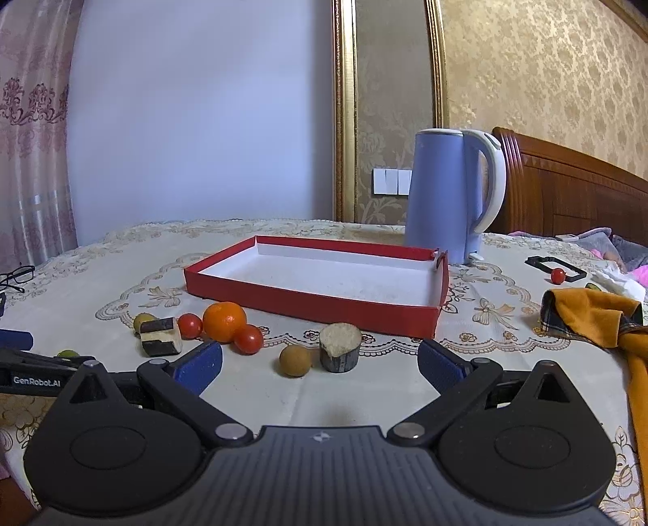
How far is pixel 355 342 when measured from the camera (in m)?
0.23

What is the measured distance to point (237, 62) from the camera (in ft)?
3.02

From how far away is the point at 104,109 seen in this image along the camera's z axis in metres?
0.92

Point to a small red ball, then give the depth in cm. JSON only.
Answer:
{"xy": [557, 275], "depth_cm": 38.7}

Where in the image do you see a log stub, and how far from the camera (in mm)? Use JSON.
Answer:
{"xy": [339, 352], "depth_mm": 227}

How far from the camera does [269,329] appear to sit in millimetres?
303

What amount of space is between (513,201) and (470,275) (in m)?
0.75

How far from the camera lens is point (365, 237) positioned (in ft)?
2.13

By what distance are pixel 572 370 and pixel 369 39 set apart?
3.663 ft

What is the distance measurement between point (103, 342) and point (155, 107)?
1.09 meters

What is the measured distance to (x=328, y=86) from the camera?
0.97m

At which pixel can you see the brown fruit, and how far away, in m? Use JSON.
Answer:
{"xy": [295, 360], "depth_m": 0.230}

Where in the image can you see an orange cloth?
(600,316)

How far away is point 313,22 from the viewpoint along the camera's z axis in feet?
2.86

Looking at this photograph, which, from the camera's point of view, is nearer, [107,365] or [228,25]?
[107,365]

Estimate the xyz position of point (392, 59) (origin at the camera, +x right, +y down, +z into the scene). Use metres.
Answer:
(0.251, -0.747, 0.862)

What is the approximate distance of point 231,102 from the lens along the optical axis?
974 mm

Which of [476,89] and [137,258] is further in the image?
[476,89]

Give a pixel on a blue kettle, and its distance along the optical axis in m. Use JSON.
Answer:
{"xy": [450, 202], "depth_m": 0.461}

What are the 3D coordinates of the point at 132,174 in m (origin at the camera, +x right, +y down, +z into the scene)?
(-0.782, -0.398, 1.030)

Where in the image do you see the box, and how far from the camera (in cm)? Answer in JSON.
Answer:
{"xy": [316, 300], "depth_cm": 30.2}

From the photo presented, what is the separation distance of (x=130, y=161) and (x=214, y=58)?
1.755 ft

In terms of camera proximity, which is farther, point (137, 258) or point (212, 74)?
point (212, 74)
